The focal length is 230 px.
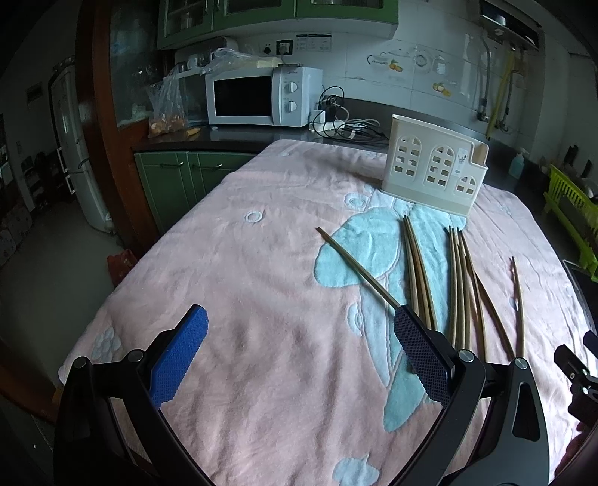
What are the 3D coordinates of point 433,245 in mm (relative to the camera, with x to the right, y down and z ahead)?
(192, 5, 295)

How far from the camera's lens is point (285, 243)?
28.9 cm

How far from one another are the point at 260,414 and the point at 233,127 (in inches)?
38.02

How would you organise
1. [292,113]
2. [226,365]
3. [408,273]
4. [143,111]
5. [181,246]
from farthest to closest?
1. [143,111]
2. [292,113]
3. [181,246]
4. [408,273]
5. [226,365]

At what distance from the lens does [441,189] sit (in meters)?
0.350

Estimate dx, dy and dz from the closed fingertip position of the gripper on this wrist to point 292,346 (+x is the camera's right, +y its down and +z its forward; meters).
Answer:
(-0.008, 0.057, 0.056)

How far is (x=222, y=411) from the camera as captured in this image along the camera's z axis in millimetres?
137

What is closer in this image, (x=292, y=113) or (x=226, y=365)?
(x=226, y=365)

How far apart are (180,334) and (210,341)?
0.397ft

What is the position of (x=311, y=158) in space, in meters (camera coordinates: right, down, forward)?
(0.024, -0.194, 0.515)

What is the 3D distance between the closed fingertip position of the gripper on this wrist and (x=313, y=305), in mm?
96

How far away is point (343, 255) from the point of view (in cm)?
27.4

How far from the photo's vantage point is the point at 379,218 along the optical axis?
13.23 inches

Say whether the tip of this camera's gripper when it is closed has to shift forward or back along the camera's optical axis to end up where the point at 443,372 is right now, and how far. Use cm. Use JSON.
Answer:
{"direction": "back", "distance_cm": 7.3}

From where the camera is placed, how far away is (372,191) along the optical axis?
16.01 inches

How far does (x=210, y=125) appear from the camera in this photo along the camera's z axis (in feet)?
2.868

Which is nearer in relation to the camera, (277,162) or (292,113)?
(277,162)

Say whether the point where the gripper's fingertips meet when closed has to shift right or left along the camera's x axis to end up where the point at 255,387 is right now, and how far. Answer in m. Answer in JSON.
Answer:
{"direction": "left", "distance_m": 0.037}

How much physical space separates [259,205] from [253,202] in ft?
0.042

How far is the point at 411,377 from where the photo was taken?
162 millimetres

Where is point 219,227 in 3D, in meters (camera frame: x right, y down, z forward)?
(-0.114, -0.019, 0.308)

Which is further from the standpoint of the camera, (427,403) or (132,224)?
(132,224)

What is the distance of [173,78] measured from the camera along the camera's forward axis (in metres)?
0.781

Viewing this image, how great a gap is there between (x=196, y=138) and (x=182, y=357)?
889 millimetres

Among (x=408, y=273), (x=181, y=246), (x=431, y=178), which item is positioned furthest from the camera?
(x=431, y=178)

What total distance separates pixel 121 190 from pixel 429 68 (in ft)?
5.209

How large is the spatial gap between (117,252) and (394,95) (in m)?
1.900
